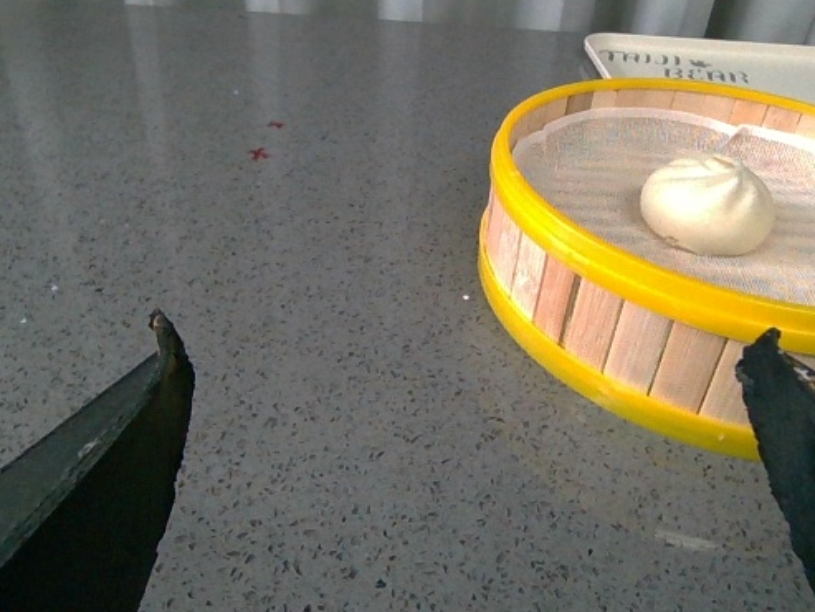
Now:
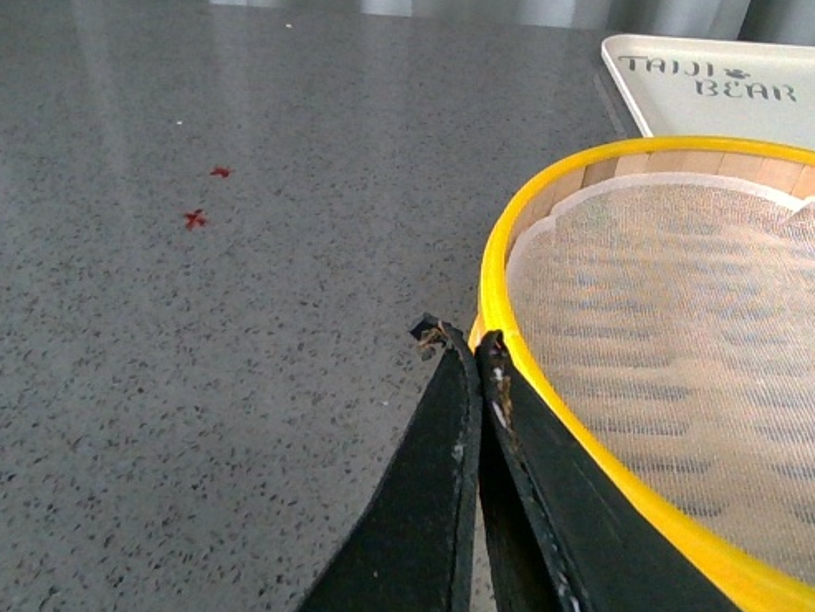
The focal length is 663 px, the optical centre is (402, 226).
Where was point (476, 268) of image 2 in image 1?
[485, 178]
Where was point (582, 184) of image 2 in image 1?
[566, 111]
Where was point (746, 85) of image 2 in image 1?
[707, 71]
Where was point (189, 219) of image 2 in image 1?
[254, 153]
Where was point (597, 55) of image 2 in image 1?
[581, 49]
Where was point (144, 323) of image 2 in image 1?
[230, 215]
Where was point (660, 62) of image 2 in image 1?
[635, 54]
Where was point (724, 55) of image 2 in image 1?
[690, 50]
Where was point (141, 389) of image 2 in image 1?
[234, 252]
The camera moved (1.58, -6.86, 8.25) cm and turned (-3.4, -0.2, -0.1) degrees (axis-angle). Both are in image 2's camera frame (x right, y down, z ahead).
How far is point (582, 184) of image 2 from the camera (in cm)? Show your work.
Match in image 1: (566, 111)
Lens distortion: small
With the camera's turn undone = (566, 111) rotated by (3.4, 0.2, 0.1) degrees = (571, 70)
Disparity in y = 70 - 184 = -114 px
Pixels from centre = 70 - 226 = -156 px
Depth = (focal length * move down - pixels from centre * move ahead) / disparity = (663 * (-6.86) - (-156) * 8.25) / (-114) = (-4548.18 - (-1287)) / (-114) = -3261.18 / (-114) = 28.6 cm
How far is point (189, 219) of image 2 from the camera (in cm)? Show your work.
Match in image 1: (254, 153)
Lens distortion: small
With the camera's turn undone = (254, 153) rotated by (3.4, 0.2, 0.1) degrees = (255, 113)
Disparity in y = 113 - 219 = -106 px
Pixels from centre = 113 - 226 = -113 px
Depth = (focal length * move down - pixels from centre * move ahead) / disparity = (663 * (-6.86) - (-113) * 8.25) / (-106) = (-4548.18 - (-932.25)) / (-106) = -3615.93 / (-106) = 34.1 cm
